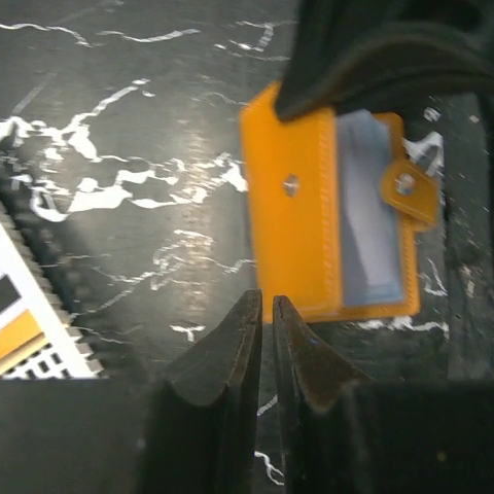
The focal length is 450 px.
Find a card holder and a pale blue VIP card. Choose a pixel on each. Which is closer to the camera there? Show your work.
Card holder: at (303, 151), depth ≈ 17.0 cm
Pale blue VIP card: at (372, 277), depth ≈ 21.2 cm
Depths: 17.0 < 21.2
Answer: card holder
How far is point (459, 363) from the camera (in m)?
0.230
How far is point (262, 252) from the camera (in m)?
0.194
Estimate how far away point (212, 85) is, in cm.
23.8
